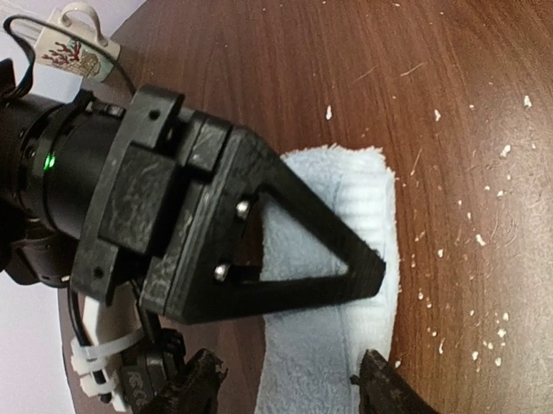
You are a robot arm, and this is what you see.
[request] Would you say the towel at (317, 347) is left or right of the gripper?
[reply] Right.
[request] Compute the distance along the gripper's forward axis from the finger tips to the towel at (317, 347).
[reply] About 21 millimetres.
